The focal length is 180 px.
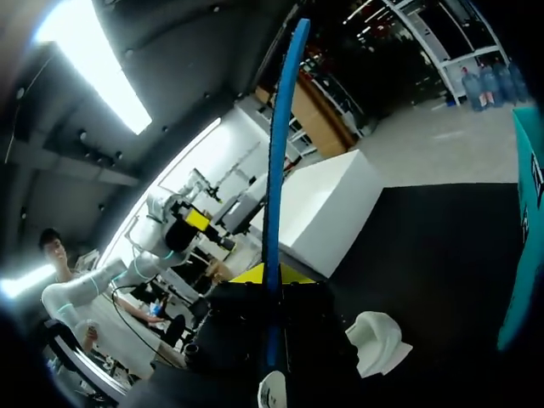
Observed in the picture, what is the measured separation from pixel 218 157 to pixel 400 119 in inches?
170.03

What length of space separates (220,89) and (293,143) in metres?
2.757

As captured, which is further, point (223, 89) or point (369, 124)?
point (223, 89)

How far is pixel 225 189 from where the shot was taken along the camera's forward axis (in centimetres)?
429.0

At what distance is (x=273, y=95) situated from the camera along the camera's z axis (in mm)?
4147

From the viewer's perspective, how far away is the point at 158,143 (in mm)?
4049

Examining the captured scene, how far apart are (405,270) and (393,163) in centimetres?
196.3

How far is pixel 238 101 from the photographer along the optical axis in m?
4.664

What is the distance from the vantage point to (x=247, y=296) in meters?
0.074

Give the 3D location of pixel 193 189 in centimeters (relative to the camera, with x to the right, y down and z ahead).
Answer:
(-74.2, -9.9, 155.7)

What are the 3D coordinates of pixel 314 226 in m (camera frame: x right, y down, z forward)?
(0.086, 0.053, 0.362)

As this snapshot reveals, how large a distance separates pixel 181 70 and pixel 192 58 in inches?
13.63

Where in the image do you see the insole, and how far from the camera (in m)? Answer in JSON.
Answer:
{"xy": [276, 161], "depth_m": 0.080}

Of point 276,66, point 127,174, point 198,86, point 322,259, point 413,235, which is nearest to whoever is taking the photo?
point 413,235

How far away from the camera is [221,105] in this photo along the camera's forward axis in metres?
4.537

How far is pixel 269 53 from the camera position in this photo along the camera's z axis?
10.199ft

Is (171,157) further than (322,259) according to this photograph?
Yes

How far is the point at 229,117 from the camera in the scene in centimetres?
464.5
